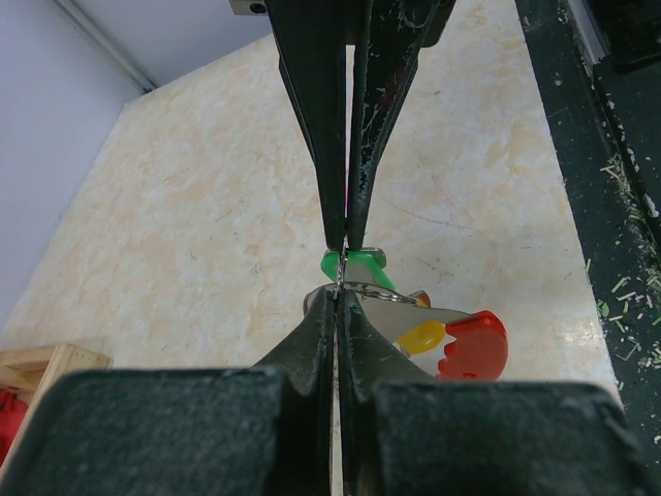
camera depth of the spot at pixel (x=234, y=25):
71.9 centimetres
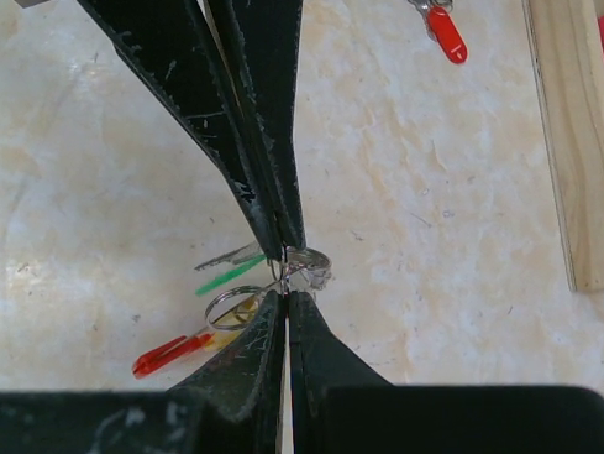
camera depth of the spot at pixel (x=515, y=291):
37.7 centimetres
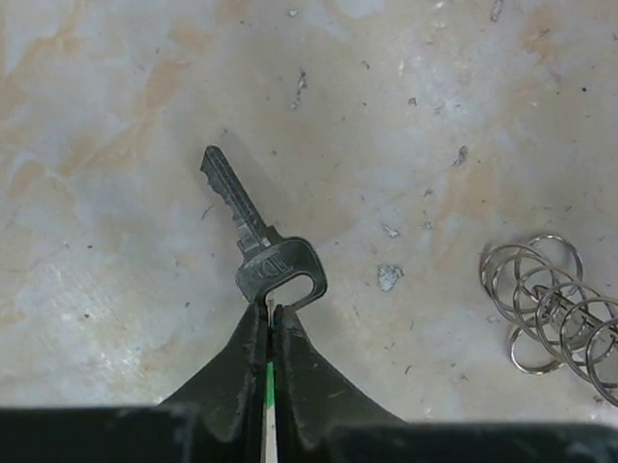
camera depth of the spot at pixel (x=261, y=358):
10.3 centimetres
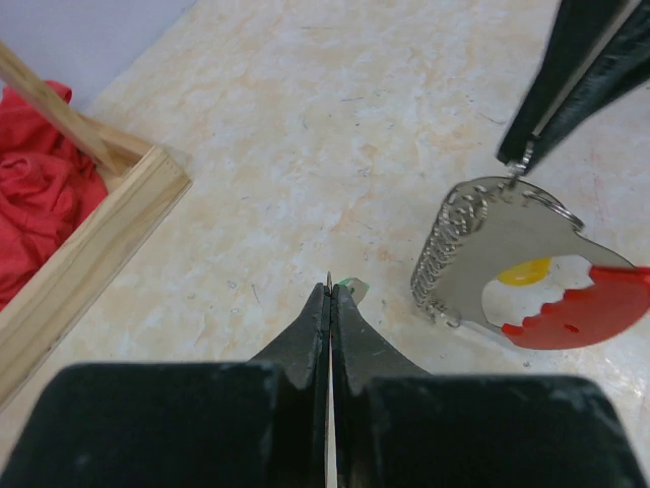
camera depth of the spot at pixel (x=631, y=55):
10.1 centimetres
